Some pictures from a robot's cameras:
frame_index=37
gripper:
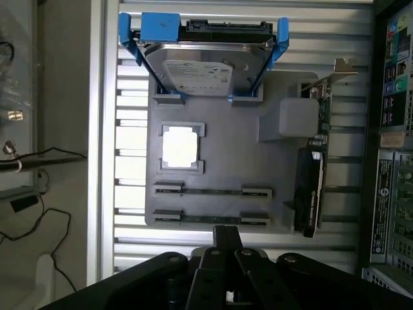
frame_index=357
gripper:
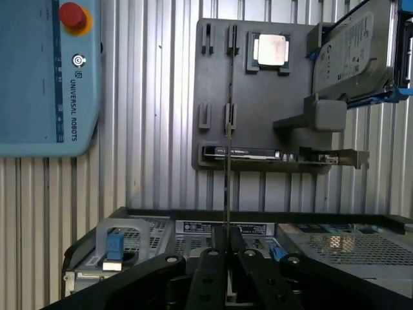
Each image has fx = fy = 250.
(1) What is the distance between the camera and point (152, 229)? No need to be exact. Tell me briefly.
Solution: Depth: 320 mm.
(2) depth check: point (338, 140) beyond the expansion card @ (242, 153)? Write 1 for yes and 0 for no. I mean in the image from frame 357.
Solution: 1
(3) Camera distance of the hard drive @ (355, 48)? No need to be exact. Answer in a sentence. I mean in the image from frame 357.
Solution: Its depth is about 279 mm.
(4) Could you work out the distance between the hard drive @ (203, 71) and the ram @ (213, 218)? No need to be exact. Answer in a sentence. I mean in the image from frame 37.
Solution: I'd say 185 mm.
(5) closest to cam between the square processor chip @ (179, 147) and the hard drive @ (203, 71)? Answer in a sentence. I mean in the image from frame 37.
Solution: The hard drive is nearer.
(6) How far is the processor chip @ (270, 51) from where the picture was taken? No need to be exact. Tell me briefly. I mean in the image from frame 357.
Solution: Approximately 359 mm.
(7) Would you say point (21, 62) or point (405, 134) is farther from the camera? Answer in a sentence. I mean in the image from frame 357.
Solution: That would be point (405, 134).
